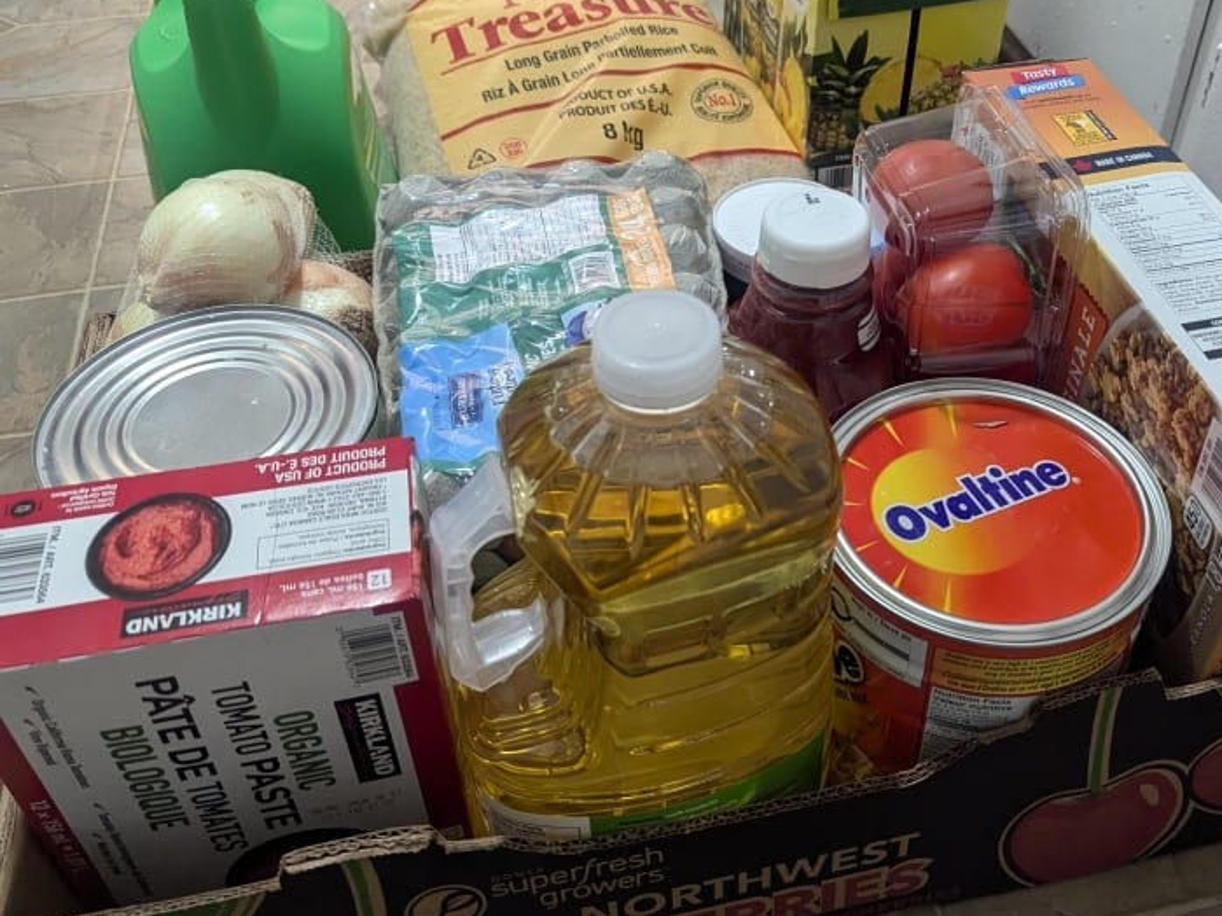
distance between the bag of rice at pixel <572, 81> and the ovaltine tin at pixel <981, 562> = 0.590 m
depth order pixel <1205, 67> vs the ovaltine tin at pixel <981, 562> - farther = pixel <1205, 67>
camera depth of the bag of rice = 1.348 m
depth at the silver can lid at pixel <208, 395> = 0.925 m
